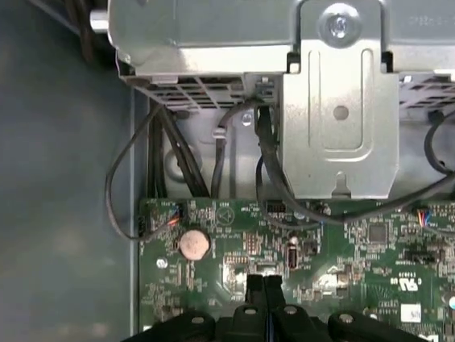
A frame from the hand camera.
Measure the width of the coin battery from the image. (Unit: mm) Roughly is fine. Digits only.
20

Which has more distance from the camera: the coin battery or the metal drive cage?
coin battery

